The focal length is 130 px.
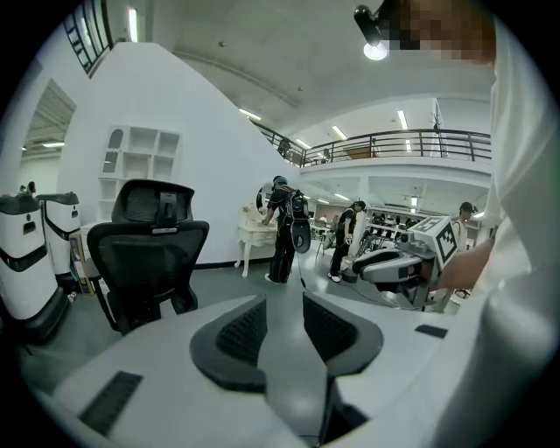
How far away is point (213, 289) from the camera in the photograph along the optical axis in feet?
4.96

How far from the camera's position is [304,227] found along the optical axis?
1.94m

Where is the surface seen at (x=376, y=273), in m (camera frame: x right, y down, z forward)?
(0.145, 0.075, 0.170)

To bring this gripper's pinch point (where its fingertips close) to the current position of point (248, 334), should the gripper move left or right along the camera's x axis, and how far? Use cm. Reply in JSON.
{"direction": "left", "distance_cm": 3.2}

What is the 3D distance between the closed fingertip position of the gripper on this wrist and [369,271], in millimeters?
145

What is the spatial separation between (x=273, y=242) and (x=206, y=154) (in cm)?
171.0

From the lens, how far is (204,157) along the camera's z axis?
1614 mm

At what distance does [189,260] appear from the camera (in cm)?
60.8

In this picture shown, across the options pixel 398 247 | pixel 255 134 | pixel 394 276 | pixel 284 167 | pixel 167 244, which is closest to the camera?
pixel 394 276

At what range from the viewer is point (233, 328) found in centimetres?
6.6

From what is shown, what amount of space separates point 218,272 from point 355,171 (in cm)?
399.6

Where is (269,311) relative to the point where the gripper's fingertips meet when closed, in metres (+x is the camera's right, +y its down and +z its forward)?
(-0.155, 0.944, 1.251)

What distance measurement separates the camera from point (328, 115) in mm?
4124

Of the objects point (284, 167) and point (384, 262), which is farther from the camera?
point (284, 167)

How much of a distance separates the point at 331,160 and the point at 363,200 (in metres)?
1.82

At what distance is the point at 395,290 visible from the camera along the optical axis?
0.573 feet

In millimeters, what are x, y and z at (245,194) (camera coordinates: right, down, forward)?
(-611, -504, 2147)

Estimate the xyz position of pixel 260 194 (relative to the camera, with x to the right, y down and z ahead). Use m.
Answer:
(-0.385, -0.537, 2.313)

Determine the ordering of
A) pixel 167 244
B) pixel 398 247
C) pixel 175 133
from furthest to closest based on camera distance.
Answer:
1. pixel 175 133
2. pixel 167 244
3. pixel 398 247

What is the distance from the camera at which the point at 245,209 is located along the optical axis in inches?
84.83

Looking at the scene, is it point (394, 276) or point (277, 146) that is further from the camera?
point (277, 146)

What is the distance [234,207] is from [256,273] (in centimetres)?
116.5

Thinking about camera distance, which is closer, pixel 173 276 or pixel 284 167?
pixel 173 276

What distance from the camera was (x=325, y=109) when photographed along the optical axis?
397.2 centimetres

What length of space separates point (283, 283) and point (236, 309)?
6.962 ft

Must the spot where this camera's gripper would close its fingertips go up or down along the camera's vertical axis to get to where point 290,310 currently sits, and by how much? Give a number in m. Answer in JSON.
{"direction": "down", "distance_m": 0.980}

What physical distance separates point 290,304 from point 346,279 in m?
1.27
